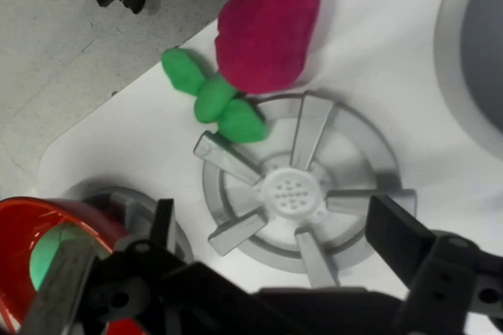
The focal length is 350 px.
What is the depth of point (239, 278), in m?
0.301
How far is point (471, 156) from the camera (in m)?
0.202
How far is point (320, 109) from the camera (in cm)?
20.5
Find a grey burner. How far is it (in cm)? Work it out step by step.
Position in the image: (291, 193)
Opposite edges: (210, 243), (385, 143)
Size in the image = √((385 − 210)² + (243 − 143)²) = 202 px
Actual size ≈ 13.9 cm
Depth = focal length × actual size ÷ size in the image = 350 × 13.9 ÷ 202 = 24.1 cm
